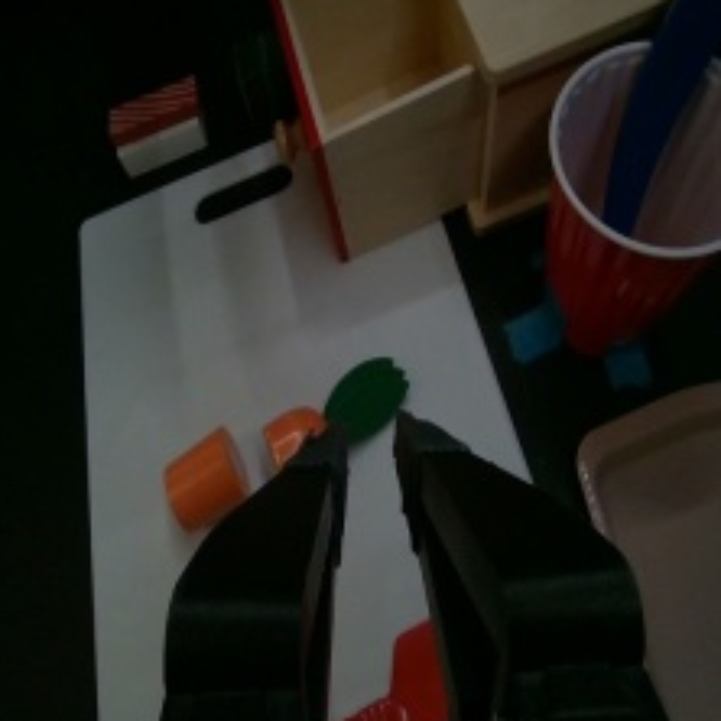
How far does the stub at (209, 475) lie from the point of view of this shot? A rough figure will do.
~0.29 metres
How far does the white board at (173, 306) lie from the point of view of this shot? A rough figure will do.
~0.38 metres
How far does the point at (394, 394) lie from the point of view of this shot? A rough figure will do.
~0.32 metres
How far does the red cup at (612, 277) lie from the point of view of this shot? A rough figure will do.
~0.25 metres
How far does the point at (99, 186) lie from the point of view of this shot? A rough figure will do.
~0.43 metres
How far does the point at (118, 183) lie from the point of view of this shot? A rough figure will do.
~0.43 metres
